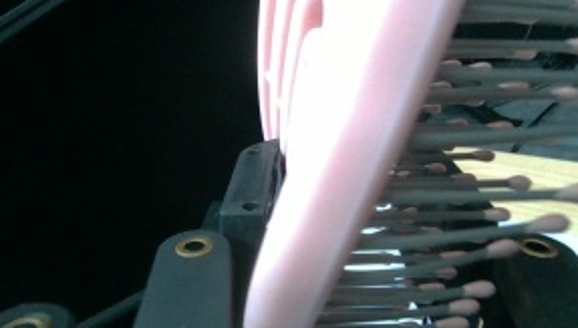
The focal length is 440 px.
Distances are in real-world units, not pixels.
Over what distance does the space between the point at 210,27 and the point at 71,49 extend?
1.039ft

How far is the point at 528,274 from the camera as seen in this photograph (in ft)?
0.217

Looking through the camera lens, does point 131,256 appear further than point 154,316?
Yes

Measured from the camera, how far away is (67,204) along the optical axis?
3.175 feet

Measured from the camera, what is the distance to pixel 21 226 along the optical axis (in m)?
0.926

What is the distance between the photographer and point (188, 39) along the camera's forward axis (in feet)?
3.402

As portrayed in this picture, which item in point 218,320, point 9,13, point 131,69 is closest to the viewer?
point 218,320

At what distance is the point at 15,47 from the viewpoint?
0.854 metres

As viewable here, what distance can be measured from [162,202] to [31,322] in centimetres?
107.0

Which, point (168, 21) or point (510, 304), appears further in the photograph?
point (168, 21)

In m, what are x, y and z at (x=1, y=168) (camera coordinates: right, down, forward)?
(-0.579, 0.008, 0.884)

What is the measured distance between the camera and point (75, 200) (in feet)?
3.204

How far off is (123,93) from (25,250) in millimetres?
396

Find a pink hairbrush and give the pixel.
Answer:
(353,133)

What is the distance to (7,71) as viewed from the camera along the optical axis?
856 millimetres

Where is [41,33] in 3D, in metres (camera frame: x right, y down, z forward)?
(-0.496, -0.263, 0.874)

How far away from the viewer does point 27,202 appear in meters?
0.923

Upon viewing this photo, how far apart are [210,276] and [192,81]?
3.432ft
